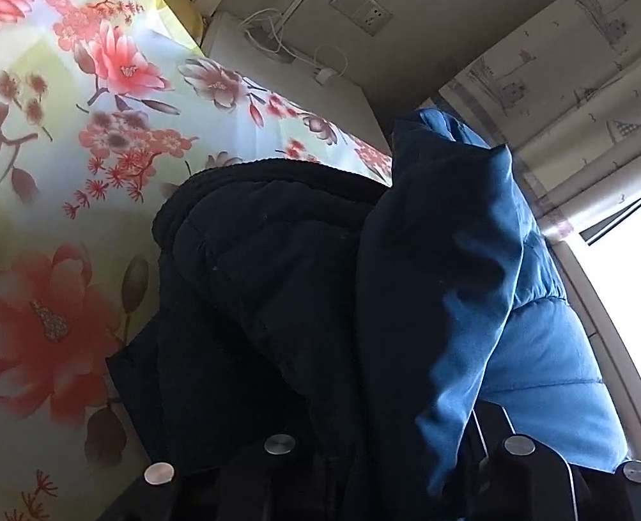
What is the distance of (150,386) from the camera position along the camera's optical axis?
0.15 metres

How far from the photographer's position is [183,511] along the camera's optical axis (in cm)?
6.5

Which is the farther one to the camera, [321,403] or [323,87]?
[323,87]

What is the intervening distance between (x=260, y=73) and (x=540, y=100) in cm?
72.6

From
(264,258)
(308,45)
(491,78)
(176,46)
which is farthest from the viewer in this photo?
(308,45)

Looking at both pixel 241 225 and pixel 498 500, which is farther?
pixel 241 225

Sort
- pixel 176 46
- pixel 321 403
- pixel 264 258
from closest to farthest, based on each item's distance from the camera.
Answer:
pixel 321 403 < pixel 264 258 < pixel 176 46

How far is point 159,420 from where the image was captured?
0.14 m

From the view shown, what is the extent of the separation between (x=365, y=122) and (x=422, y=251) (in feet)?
3.30

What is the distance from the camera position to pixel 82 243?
0.17 m

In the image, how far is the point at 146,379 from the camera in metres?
0.15

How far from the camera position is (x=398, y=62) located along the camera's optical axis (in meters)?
1.14

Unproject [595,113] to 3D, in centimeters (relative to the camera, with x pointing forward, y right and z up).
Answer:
(71.1, 62.2, 35.7)

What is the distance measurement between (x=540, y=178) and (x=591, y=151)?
0.14m

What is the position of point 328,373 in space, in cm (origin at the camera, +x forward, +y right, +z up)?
(9.3, 0.1, -2.7)

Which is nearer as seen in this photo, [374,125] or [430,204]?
[430,204]

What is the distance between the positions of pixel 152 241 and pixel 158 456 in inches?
4.50

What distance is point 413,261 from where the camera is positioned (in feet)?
0.30

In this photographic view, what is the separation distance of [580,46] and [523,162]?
0.40 metres

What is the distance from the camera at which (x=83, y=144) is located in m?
0.21

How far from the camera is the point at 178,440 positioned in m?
0.13

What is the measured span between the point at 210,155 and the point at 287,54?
83.5 cm

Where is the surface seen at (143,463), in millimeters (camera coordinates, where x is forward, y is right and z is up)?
(137, -77, -81)
